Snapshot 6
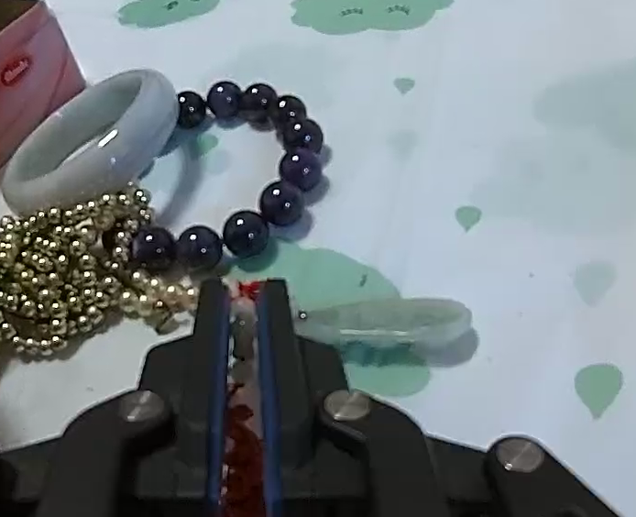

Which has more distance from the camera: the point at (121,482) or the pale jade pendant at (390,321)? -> the pale jade pendant at (390,321)
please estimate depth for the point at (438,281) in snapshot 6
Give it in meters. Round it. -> 0.14 meters
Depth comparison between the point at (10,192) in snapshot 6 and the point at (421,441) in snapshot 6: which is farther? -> the point at (10,192) in snapshot 6
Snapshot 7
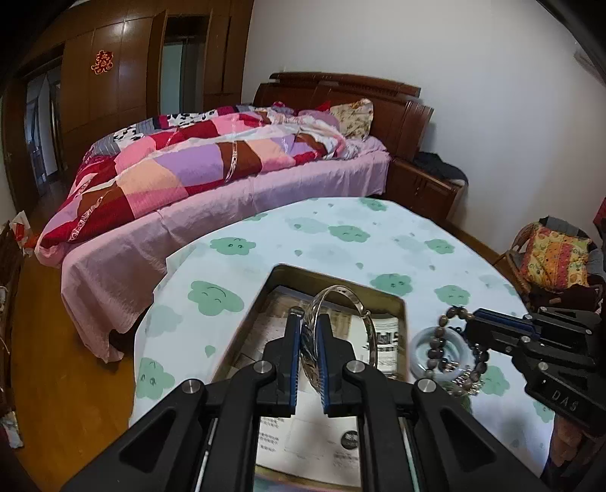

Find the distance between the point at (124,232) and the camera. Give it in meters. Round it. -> 0.55 meters
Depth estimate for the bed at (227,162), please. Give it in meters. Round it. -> 0.80 meters
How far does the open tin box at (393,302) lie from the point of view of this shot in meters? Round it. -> 0.24 meters
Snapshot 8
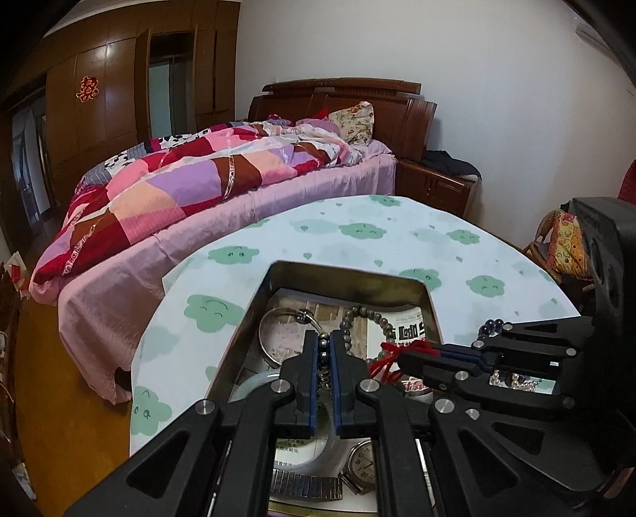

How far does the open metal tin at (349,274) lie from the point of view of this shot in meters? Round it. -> 0.23 meters
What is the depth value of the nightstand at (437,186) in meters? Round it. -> 1.36 meters
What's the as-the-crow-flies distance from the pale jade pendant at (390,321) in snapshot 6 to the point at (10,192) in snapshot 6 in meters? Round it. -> 0.13 meters
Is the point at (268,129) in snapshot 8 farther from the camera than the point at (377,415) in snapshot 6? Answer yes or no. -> yes
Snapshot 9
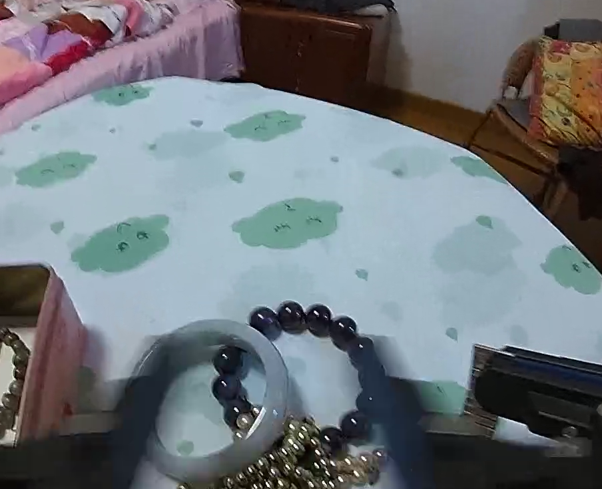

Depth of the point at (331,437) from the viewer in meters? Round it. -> 0.16 meters
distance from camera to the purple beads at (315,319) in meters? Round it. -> 0.20 meters
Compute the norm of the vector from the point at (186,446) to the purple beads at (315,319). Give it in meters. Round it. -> 0.09 meters
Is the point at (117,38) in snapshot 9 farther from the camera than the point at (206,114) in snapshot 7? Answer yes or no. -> no
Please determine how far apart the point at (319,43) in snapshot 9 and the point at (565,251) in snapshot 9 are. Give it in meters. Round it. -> 1.35 meters
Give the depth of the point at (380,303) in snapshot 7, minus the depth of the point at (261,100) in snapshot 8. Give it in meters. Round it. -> -1.93 meters
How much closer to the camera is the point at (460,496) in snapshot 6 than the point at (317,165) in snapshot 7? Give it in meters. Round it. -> 1.05 meters
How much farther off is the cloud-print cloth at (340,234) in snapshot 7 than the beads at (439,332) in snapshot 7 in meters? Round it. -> 0.15 meters
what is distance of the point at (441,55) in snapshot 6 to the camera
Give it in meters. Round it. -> 0.20 meters
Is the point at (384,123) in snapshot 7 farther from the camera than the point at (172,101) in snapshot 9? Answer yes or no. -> yes
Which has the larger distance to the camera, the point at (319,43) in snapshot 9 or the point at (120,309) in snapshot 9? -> the point at (319,43) in snapshot 9
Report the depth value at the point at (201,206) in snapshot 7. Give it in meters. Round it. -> 0.72 meters
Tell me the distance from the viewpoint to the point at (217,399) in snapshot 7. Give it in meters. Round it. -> 0.07 meters
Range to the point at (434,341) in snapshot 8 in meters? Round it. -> 0.18 meters
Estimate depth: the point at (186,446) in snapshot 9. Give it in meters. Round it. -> 0.16 meters
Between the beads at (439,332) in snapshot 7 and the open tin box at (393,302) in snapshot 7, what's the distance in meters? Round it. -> 0.07 meters
